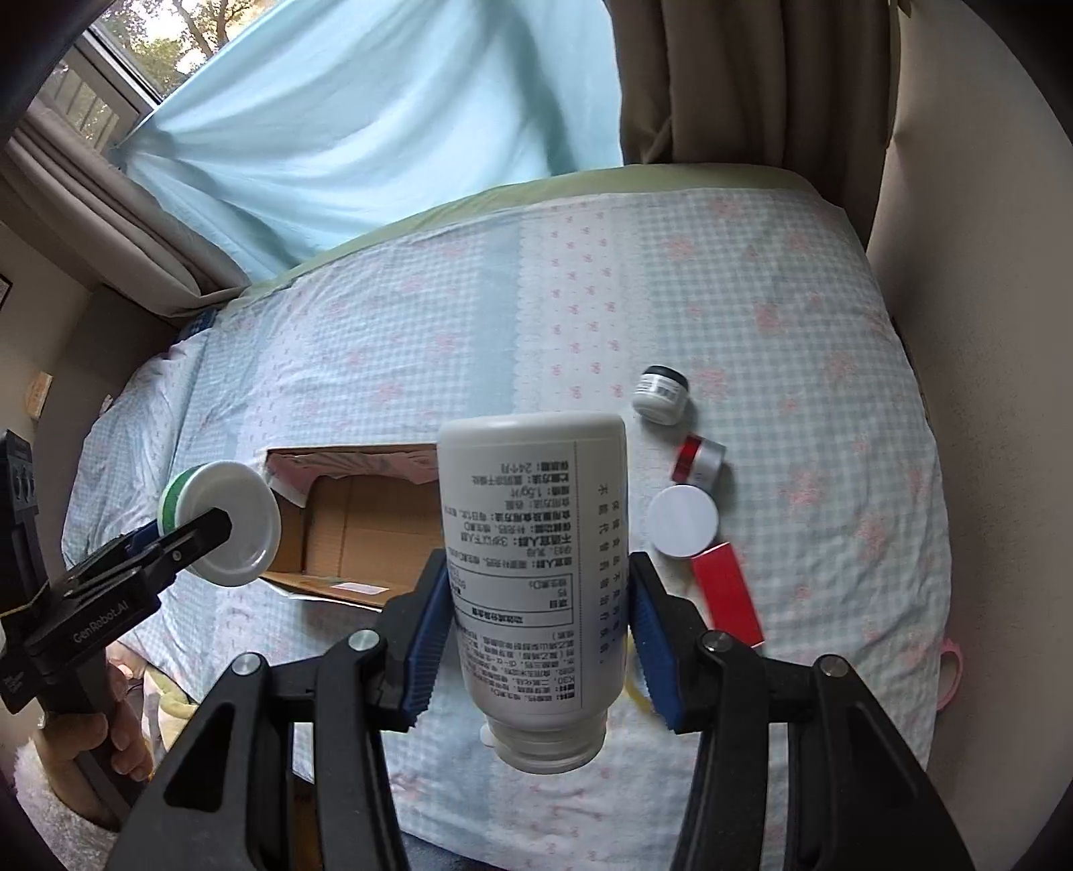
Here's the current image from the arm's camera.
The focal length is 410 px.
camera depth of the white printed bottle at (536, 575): 0.08 m.
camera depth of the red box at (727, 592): 0.33 m.
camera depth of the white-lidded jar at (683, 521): 0.37 m.
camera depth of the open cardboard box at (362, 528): 0.52 m.
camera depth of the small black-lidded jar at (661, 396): 0.40 m.
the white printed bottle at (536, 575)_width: 0.04 m.
